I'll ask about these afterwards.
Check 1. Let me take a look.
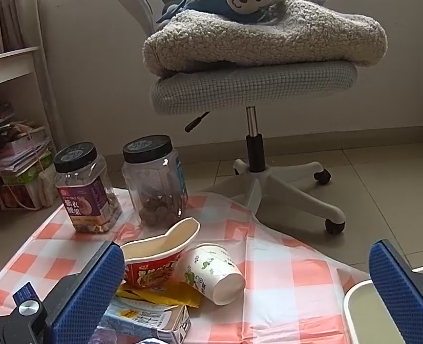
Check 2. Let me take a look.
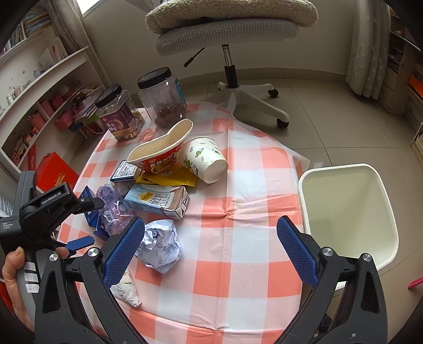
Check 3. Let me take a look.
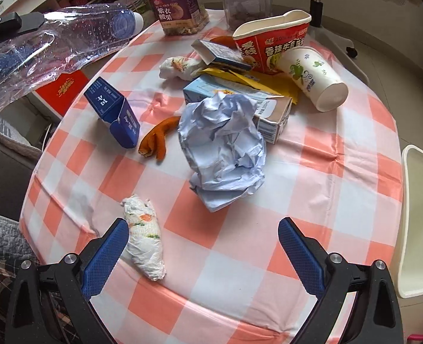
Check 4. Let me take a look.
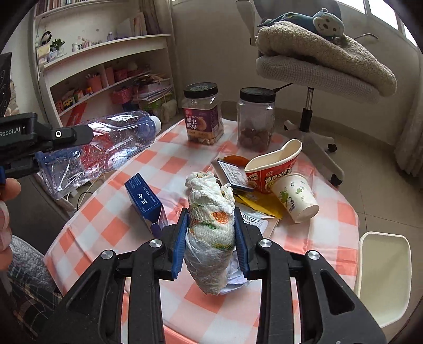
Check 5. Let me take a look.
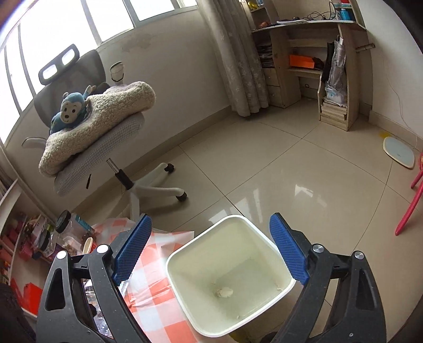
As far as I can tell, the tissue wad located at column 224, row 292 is 39 centimeters from the camera.
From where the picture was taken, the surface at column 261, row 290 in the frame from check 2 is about 18 centimeters away.
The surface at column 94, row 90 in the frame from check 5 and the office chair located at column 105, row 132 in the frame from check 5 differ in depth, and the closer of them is the office chair located at column 105, row 132 in the frame from check 5.
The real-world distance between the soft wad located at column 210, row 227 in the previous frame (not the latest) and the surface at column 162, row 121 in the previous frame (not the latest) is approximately 132 centimeters.
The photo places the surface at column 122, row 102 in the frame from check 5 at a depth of 46 centimeters.
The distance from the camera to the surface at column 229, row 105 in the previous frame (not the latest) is 129 centimeters.
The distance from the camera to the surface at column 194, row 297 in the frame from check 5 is 30 centimeters.
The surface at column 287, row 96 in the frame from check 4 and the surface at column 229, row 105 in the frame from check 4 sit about 49 centimeters from each other.
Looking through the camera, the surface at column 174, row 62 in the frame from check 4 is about 110 centimeters away.
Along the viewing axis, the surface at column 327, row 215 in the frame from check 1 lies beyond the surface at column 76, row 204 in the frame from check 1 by 25 centimeters.
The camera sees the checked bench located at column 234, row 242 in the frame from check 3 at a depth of 17 centimeters.
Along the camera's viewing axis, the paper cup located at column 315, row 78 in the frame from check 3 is 17 centimeters out.
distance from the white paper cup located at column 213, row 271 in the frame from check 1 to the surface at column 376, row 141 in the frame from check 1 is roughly 126 centimeters
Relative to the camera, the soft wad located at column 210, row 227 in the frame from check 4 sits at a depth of 10 centimeters.
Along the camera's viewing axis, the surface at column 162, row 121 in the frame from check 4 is 127 centimeters out.
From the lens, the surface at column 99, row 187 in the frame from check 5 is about 117 centimeters away.
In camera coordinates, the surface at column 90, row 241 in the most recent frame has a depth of 34 centimeters.
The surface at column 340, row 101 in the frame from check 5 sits 72 centimeters from the camera.
